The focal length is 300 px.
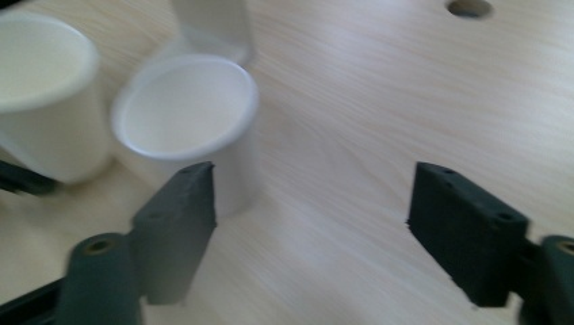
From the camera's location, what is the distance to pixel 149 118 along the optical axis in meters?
0.174

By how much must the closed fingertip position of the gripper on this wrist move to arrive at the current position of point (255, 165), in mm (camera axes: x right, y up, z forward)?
(-32, 4, 103)

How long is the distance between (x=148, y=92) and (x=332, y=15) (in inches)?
10.77

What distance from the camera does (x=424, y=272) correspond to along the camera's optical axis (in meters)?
0.190

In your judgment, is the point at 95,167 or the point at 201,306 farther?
the point at 95,167

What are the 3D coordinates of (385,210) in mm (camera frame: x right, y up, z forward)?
(72, -36, 216)

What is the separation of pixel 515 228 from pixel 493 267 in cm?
1.1

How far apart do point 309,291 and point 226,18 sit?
261 mm

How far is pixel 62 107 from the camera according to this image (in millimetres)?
191

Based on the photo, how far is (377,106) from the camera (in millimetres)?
273

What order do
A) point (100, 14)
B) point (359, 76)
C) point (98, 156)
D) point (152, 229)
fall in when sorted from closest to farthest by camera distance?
point (152, 229)
point (98, 156)
point (359, 76)
point (100, 14)

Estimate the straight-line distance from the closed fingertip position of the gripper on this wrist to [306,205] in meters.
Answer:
0.114

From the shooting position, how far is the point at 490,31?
321 millimetres

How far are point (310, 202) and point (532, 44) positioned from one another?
29.2cm

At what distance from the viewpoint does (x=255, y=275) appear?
0.195 meters

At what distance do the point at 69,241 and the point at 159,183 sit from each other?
0.074 meters

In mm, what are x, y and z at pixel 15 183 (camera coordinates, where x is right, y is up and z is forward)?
(-188, -15, 203)

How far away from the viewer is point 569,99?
25.7 cm

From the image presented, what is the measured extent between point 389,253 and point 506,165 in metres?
0.121

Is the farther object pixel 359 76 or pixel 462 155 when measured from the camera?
pixel 359 76

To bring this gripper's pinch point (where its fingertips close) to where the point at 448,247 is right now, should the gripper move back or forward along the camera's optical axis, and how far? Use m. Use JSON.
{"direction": "back", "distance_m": 0.031}

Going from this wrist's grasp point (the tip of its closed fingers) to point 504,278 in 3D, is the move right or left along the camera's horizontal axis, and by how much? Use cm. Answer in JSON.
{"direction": "right", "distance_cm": 4.4}

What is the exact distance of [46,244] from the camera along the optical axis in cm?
21.6

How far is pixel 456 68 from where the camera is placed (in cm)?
29.2

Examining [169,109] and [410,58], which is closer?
[169,109]

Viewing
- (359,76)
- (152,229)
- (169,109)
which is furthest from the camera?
(359,76)

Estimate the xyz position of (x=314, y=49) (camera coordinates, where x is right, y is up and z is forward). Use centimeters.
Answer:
(3.2, 12.6, 32.8)
